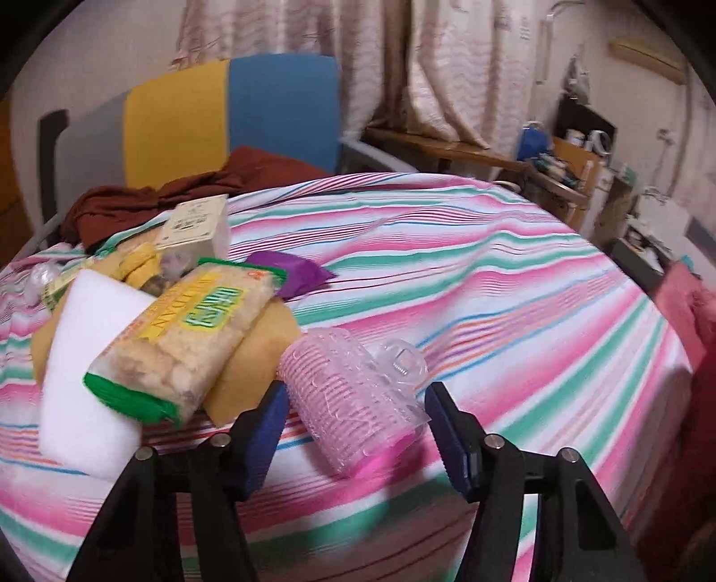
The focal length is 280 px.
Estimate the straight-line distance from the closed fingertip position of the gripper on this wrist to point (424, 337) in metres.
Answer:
0.06

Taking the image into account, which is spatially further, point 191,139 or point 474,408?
point 191,139

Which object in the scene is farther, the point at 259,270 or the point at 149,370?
the point at 259,270

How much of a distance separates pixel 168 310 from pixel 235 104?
0.88 metres

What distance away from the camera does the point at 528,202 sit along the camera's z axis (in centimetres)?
46.7

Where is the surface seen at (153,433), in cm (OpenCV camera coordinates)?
(-10.9, 6.4, 10.8)

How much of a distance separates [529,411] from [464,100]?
1.32 m

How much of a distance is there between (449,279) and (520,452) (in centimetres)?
17.9

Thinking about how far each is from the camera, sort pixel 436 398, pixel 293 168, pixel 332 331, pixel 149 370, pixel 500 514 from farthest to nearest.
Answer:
pixel 293 168 → pixel 332 331 → pixel 436 398 → pixel 149 370 → pixel 500 514

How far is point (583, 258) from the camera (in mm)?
309

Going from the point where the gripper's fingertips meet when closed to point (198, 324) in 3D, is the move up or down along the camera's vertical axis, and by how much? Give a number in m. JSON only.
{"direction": "up", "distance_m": 0.032}

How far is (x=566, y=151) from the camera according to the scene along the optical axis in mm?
1220

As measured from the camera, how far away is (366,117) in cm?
91.8

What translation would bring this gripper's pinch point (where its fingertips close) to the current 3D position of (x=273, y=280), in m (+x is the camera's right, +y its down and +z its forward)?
(-0.045, -0.054, 0.013)

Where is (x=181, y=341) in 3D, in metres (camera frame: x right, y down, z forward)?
(-0.065, 0.010, 0.087)

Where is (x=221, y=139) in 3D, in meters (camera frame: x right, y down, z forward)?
(-0.422, -0.545, 0.664)

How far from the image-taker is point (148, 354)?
80 mm

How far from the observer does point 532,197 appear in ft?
4.28

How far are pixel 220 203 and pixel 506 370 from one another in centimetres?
26.5

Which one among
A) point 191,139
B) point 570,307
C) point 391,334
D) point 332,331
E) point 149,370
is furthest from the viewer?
point 191,139

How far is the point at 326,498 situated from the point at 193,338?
8.5 cm

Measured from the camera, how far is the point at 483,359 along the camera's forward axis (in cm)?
16.2

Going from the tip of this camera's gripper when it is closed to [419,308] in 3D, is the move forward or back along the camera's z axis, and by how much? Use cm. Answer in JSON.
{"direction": "forward", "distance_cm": 6.7}

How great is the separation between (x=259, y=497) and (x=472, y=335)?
0.515ft

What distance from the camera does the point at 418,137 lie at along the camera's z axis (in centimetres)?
87.0

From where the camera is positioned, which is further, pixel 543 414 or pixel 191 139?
pixel 191 139

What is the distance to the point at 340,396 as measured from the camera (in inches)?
3.93
